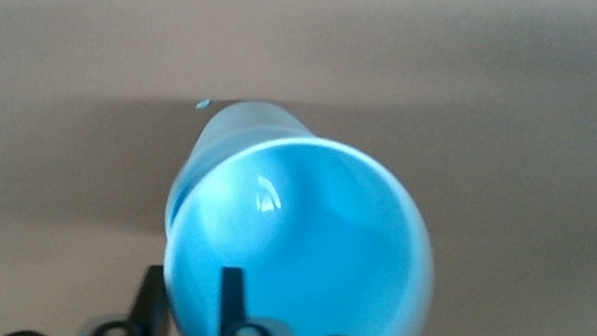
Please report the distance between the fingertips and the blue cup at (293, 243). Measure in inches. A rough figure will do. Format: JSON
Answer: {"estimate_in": 3}
